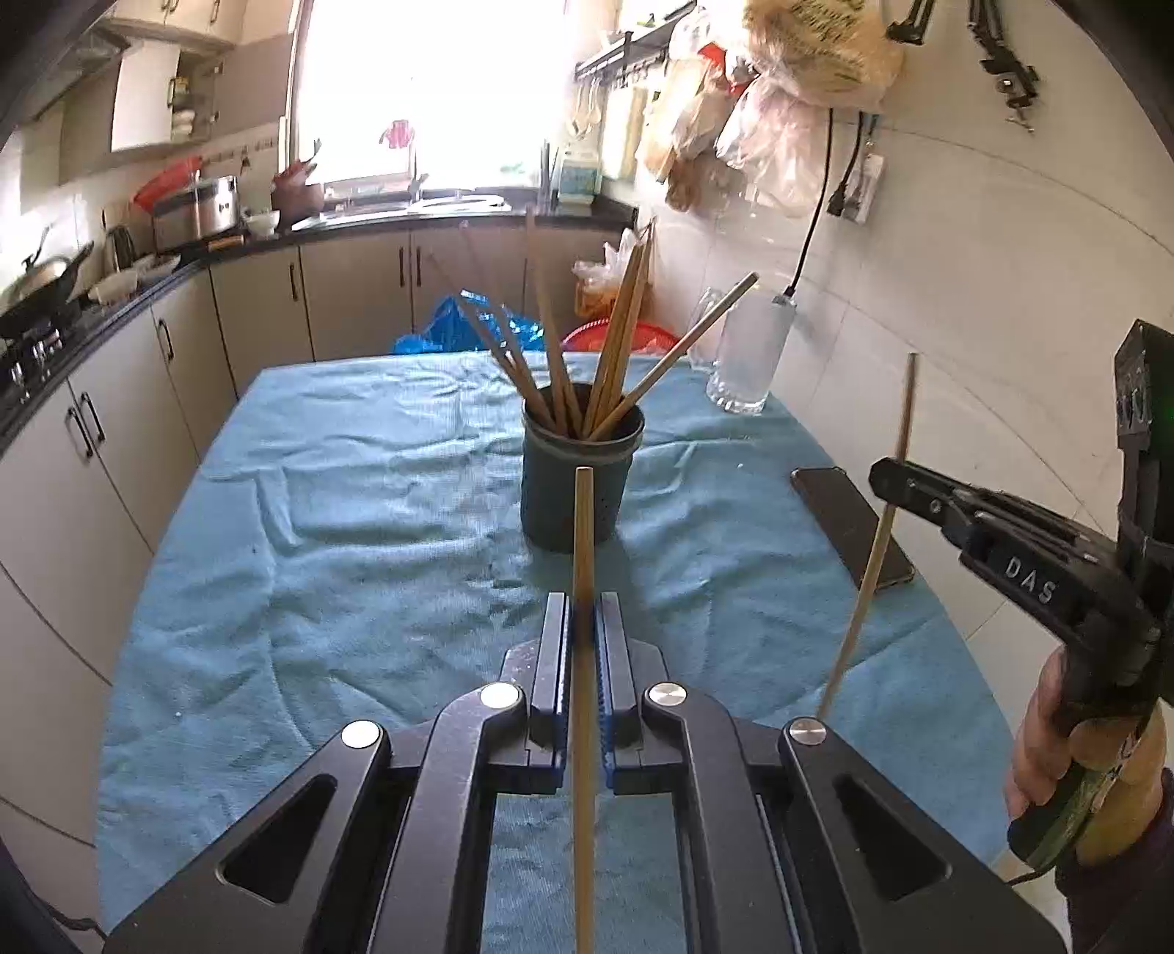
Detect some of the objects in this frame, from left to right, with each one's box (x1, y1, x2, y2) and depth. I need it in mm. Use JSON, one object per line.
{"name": "white bowl", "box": [245, 211, 280, 238], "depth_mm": 1053}
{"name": "blue plastic bag", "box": [392, 291, 544, 355], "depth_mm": 883}
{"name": "dark gray cup", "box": [521, 383, 645, 553], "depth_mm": 283}
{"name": "red plastic basket", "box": [563, 318, 679, 356], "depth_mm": 982}
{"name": "clear glass mug", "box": [707, 288, 797, 415], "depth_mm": 481}
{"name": "white plastic bag", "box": [716, 77, 825, 216], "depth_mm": 513}
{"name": "black smartphone", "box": [791, 467, 916, 589], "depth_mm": 398}

